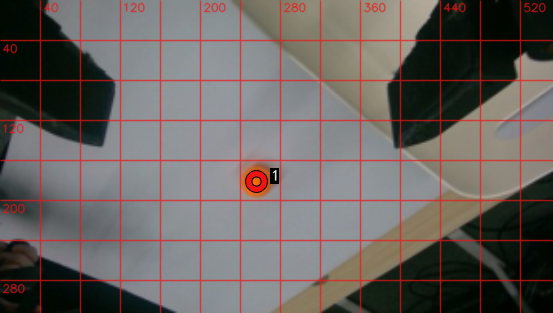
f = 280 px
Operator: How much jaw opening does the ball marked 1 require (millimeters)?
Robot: 42mm
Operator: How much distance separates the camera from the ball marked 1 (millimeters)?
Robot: 349mm
